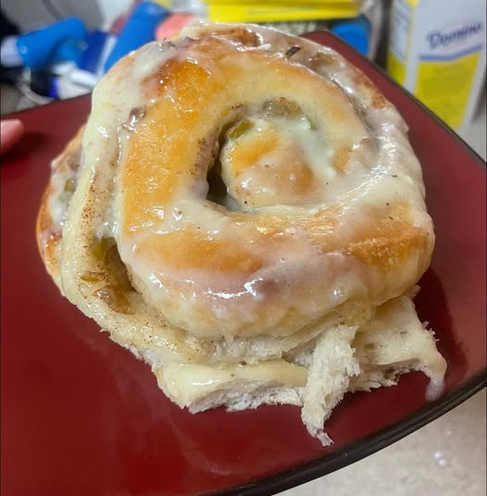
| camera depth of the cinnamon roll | 0.236 m. |
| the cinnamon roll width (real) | 0.115 m. |
